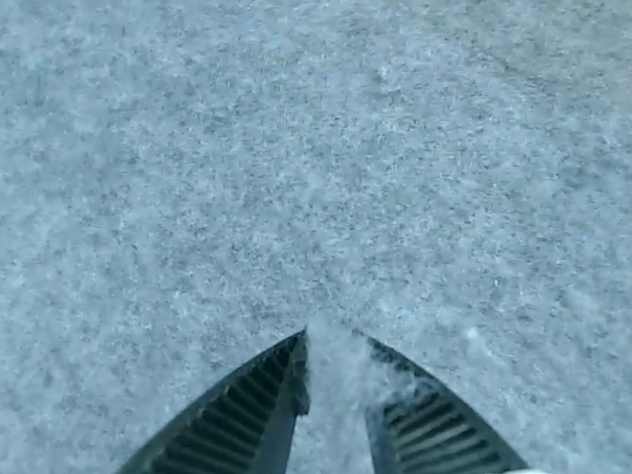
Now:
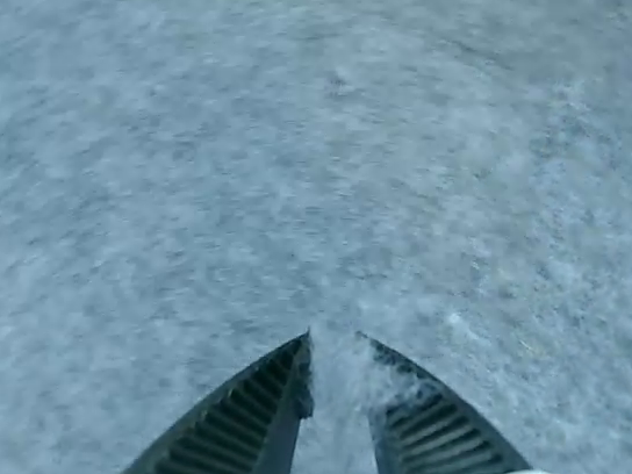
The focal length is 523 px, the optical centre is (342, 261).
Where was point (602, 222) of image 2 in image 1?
[623, 259]
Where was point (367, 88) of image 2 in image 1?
[407, 92]
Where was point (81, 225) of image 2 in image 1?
[99, 187]
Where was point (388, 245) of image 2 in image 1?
[413, 251]
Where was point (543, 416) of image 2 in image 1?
[548, 441]
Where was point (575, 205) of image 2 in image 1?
[599, 238]
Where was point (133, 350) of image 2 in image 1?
[141, 322]
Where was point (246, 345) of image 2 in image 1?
[259, 332]
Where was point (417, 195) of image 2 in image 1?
[446, 206]
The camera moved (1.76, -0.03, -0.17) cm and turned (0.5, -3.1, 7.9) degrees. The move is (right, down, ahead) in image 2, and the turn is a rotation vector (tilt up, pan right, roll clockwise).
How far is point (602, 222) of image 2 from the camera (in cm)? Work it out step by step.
In image 1: (623, 259)
Lens distortion: small
With the camera's turn undone = (623, 259) rotated by (-0.5, 3.1, -7.9) degrees = (658, 222)
Shift in x = 658 - 602 = 56 px
Pixels from centre = 658 - 342 = 316 px
Depth = (focal length * move right - pixels from centre * move ahead) / shift = (523 * 1.76 - 316 * (-0.17)) / 56 = (920.48 - (-53.72)) / 56 = 974.2 / 56 = 17.4 cm
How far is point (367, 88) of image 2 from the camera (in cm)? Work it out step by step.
In image 1: (407, 92)
Lens distortion: small
With the camera's turn undone = (407, 92) rotated by (-0.5, 3.1, -7.9) degrees = (412, 87)
Shift in x = 412 - 367 = 45 px
Pixels from centre = 412 - 342 = 70 px
Depth = (focal length * move right - pixels from centre * move ahead) / shift = (523 * 1.76 - 70 * (-0.17)) / 45 = (920.48 - (-11.9)) / 45 = 932.38 / 45 = 20.7 cm
